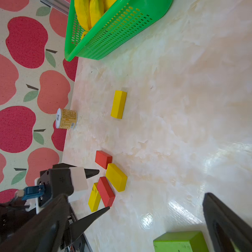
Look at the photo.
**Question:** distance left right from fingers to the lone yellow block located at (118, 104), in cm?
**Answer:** 3.5 centimeters to the left or so.

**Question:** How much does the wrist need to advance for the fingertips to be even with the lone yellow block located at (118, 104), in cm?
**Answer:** About 25.0 centimeters, forward only.

